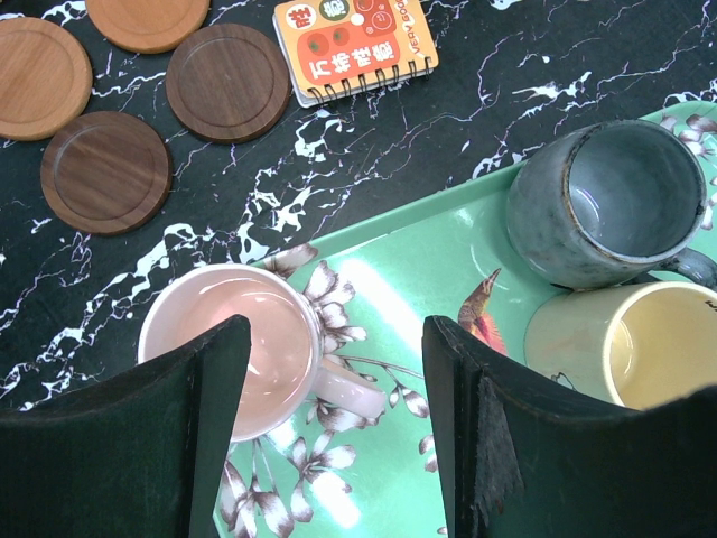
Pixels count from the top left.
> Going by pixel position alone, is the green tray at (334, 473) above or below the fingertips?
In the photo, the green tray at (334, 473) is below the fingertips.
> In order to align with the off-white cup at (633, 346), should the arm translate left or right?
Right!
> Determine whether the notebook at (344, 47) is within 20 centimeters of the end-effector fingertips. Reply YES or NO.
NO
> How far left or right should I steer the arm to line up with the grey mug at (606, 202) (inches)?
7.1 inches to the right, more or less.
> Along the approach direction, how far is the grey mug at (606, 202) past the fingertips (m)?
Something like 0.144 meters.
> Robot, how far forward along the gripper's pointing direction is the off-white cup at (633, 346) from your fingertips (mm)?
Looks like 66 millimeters.
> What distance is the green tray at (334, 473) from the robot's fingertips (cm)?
18.9 centimeters away.
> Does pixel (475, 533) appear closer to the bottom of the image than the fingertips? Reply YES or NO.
YES.
